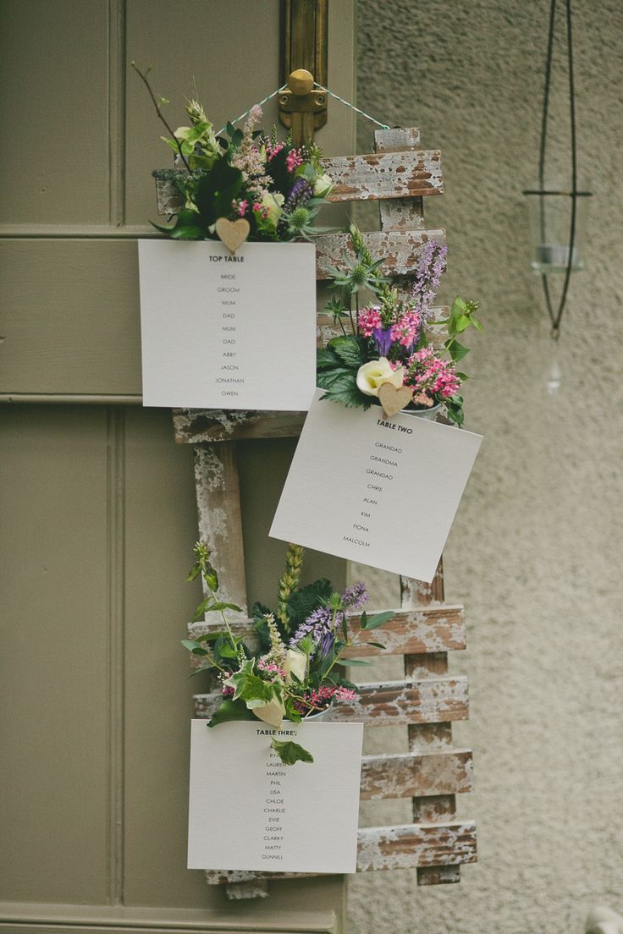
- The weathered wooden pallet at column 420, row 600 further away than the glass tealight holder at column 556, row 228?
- Nope
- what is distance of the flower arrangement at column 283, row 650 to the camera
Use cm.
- I'd say 93.5 centimeters.
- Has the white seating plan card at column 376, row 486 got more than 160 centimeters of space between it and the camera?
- Nope
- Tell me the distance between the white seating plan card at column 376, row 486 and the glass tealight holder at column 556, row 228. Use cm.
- About 41.0 centimeters.
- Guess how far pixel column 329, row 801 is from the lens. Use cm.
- Its depth is about 95.8 centimeters.
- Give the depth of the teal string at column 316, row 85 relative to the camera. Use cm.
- It's 98.3 centimeters away.
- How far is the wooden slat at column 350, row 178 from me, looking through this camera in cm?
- 96.9 centimeters from the camera.
